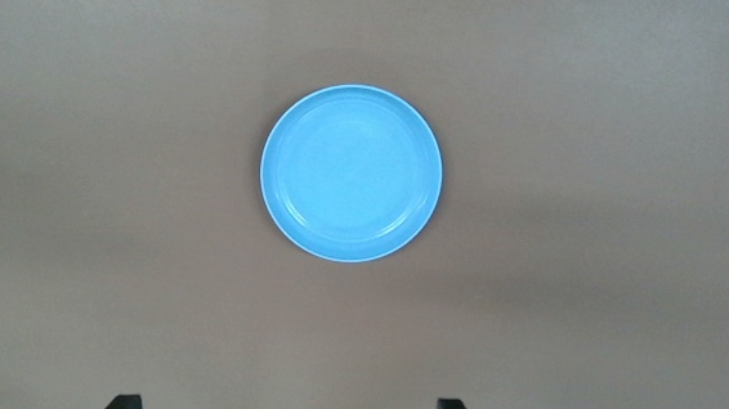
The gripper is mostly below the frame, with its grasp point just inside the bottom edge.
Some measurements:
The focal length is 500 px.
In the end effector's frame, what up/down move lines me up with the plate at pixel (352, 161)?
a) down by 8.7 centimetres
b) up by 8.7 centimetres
b) up by 8.7 centimetres
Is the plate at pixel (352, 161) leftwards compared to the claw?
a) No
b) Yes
a) No
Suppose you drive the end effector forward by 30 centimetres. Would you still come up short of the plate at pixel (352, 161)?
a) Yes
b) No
a) Yes
